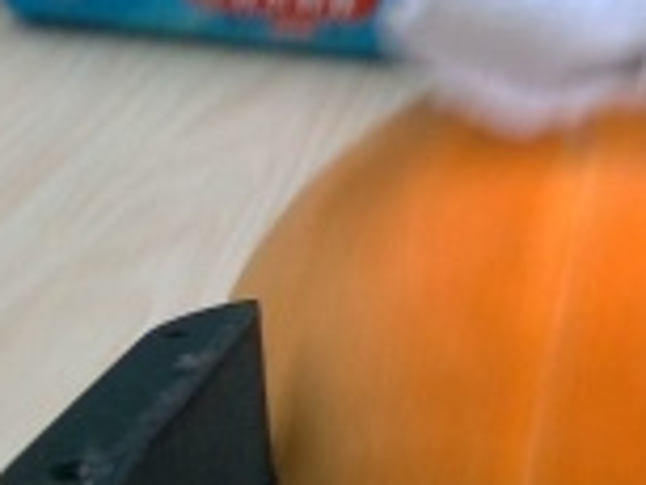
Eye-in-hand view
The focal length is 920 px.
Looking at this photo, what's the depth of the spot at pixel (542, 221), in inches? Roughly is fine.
Roughly 4 in from the viewpoint.
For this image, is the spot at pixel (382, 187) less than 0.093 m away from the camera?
no
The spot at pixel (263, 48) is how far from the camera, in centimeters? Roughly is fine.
It's about 31 cm away.
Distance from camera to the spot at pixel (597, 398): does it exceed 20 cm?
no
